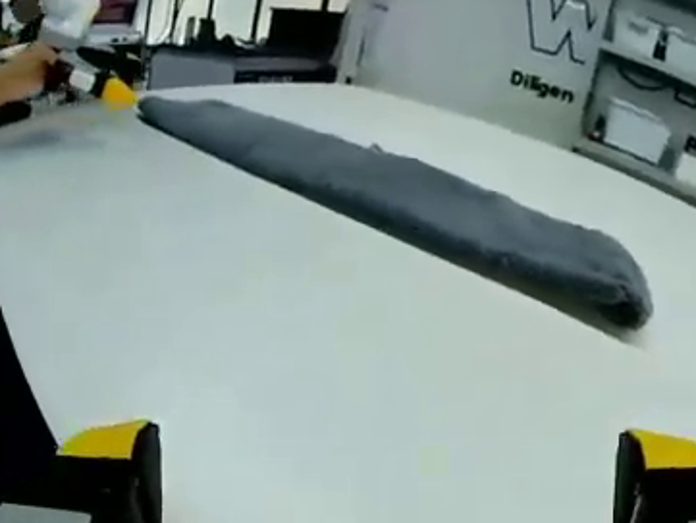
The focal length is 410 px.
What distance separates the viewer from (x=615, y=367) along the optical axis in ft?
0.711

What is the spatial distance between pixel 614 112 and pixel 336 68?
187.4 cm

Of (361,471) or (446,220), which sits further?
(446,220)

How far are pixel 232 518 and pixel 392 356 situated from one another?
0.118m

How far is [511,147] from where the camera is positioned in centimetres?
81.7

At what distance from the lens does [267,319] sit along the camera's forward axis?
8.65 inches

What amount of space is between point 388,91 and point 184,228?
2.886 m

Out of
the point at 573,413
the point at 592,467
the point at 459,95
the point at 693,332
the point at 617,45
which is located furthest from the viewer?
the point at 459,95

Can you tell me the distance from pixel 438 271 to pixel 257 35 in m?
4.920

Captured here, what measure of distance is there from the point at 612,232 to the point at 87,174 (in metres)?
0.621

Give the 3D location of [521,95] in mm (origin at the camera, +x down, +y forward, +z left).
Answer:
(-1131, 2443, -1170)

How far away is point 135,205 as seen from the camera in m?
0.311

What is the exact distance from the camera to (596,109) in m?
2.147

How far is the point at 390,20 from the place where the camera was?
8.646 ft

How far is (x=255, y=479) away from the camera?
136 mm

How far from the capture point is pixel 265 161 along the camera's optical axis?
404 mm

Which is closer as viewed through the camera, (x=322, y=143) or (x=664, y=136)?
(x=322, y=143)

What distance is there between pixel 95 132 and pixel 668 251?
823mm

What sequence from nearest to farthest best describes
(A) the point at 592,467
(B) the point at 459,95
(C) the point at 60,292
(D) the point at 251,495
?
(D) the point at 251,495
(A) the point at 592,467
(C) the point at 60,292
(B) the point at 459,95

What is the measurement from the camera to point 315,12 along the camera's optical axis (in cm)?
355.0

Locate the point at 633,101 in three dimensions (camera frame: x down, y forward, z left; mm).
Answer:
(-1018, 1996, -1806)

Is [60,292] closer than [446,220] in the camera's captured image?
Yes

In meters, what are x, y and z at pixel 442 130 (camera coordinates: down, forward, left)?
(-0.281, 0.829, -0.200)
